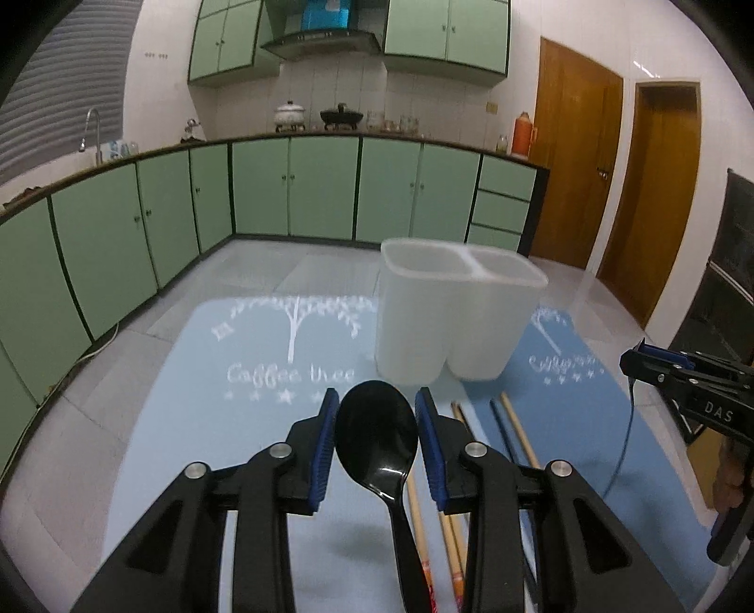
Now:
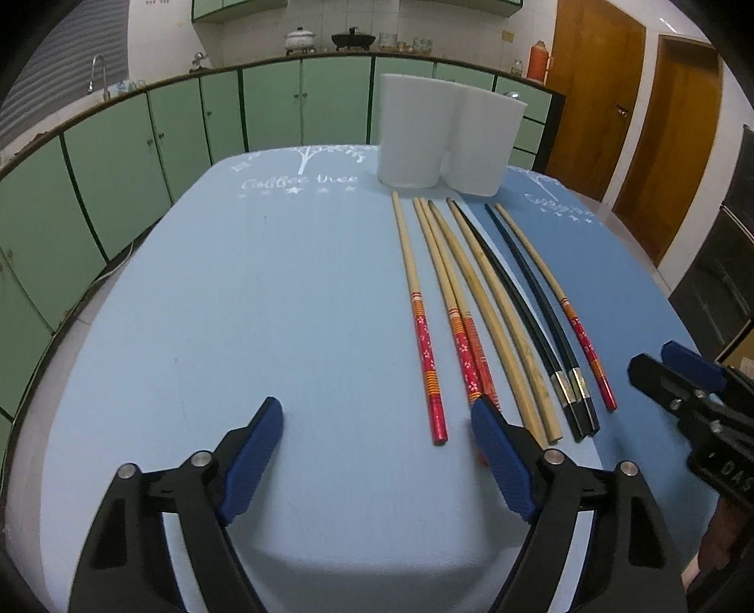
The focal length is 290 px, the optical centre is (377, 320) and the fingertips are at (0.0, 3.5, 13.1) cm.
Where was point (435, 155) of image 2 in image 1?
[442, 352]
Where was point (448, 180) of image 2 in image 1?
[452, 366]
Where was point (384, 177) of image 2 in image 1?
[384, 375]
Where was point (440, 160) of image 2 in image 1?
[446, 354]
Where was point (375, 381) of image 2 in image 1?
out of view
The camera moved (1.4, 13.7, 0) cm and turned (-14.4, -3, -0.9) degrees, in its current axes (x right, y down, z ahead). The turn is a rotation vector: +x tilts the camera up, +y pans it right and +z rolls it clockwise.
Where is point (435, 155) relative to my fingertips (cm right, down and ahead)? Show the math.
Same point in image 1: (442, 352)
Lens distortion: too large to triangulate
Estimated depth ≈ 26.1 cm
Right of the camera ≈ 6.1 cm
Down from the camera ≈ -17.2 cm
Offset = (right, down, depth) - fingertips = (6.1, -17.2, 26.1) - (0.0, 3.5, 13.1) = (6.1, -20.7, 13.0) cm
Is that point where the fingertips would close? no
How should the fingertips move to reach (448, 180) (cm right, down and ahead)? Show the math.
Same point in image 1: (452, 366)
Lens distortion: too large to triangulate
Estimated depth ≈ 29.7 cm
Right of the camera ≈ 8.2 cm
Down from the camera ≈ -16.0 cm
Offset = (right, down, depth) - fingertips = (8.2, -16.0, 29.7) - (0.0, 3.5, 13.1) = (8.2, -19.5, 16.6) cm
Is that point where the fingertips would close? no
